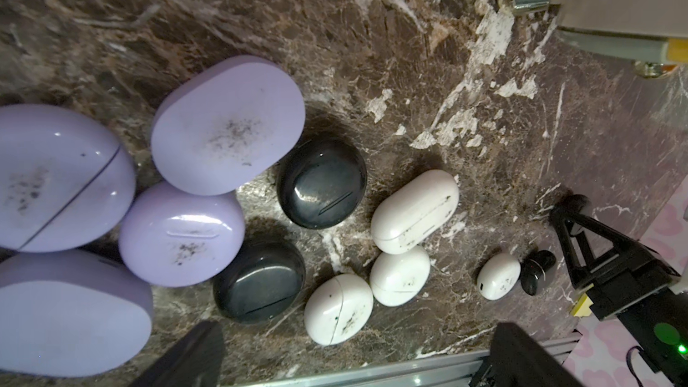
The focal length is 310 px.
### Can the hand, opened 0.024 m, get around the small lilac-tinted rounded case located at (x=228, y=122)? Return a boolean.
false

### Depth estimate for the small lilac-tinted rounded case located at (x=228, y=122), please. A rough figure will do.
0.11 m

